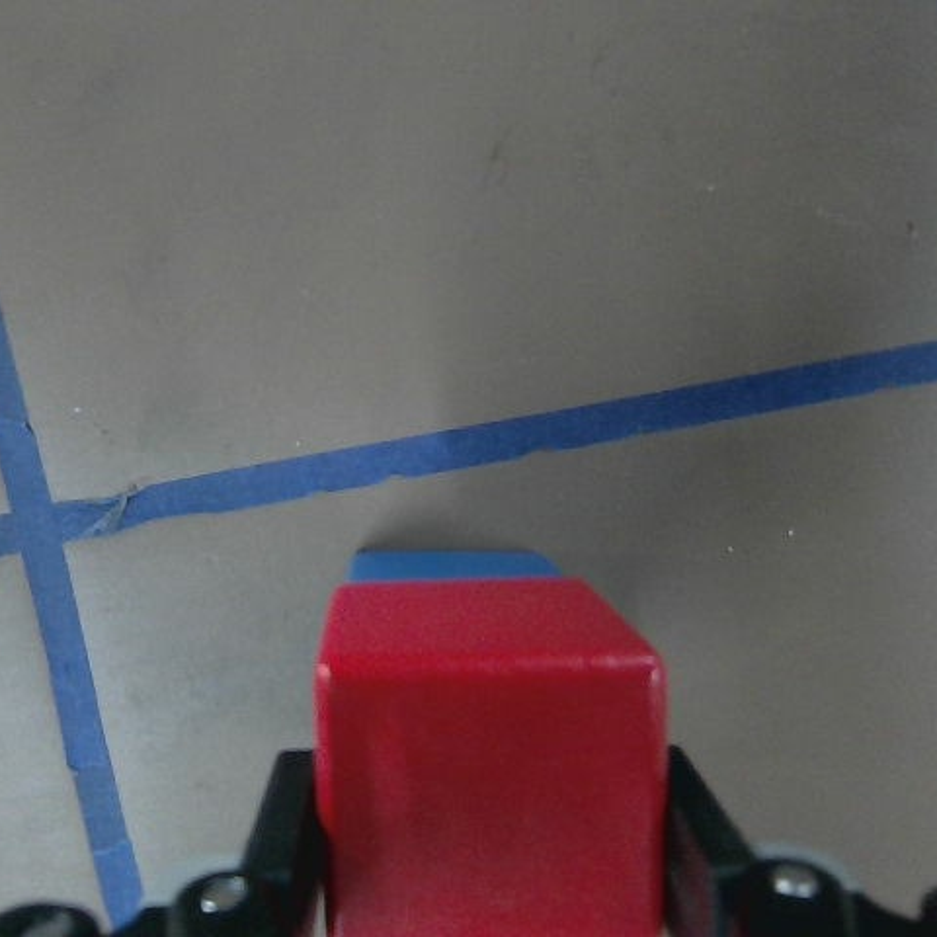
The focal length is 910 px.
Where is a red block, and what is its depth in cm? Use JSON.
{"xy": [490, 756], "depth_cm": 13.6}
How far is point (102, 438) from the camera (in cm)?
21.4
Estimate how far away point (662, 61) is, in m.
0.21
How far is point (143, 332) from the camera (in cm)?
21.1
